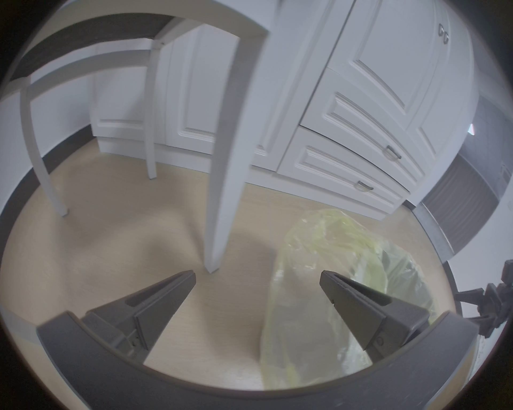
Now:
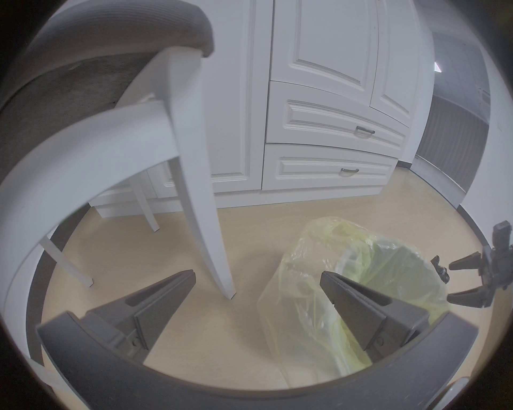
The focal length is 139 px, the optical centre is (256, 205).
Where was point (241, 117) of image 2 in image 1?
[285, 89]
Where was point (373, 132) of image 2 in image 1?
[399, 157]
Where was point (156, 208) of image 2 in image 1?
[159, 156]
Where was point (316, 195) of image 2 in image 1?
[325, 198]
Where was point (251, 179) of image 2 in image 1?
[270, 157]
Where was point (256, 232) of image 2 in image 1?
[258, 213]
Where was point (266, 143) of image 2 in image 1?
[299, 126]
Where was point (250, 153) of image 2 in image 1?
[279, 129]
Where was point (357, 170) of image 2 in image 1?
[372, 188]
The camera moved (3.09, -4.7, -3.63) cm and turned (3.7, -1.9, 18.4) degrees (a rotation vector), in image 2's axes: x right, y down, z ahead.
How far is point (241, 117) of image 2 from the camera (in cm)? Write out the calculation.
Match in image 1: (285, 89)
Lens distortion: too large to triangulate
Depth: about 35.1 cm
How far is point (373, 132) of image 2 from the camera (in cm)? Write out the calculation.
Match in image 1: (399, 157)
Lens distortion: too large to triangulate
Depth: about 41.6 cm
